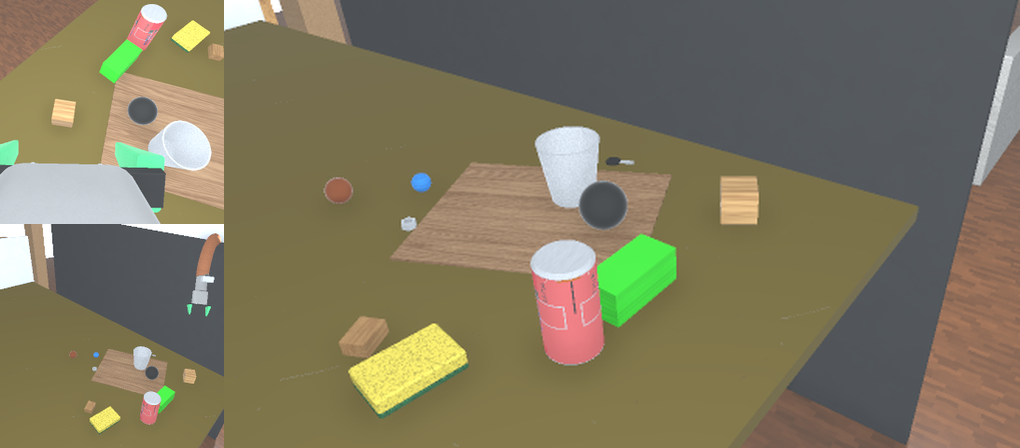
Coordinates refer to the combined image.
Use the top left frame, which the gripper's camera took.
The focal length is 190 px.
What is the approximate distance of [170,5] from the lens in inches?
27.30

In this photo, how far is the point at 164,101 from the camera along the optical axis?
0.54 metres

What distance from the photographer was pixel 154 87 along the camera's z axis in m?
0.55

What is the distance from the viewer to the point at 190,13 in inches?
27.54

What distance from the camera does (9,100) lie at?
42.5 centimetres

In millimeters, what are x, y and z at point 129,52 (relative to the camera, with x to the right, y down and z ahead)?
(41, -163, 514)

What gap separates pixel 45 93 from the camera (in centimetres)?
45.7

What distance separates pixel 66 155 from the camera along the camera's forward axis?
42.6 cm

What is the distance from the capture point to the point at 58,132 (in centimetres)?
43.6
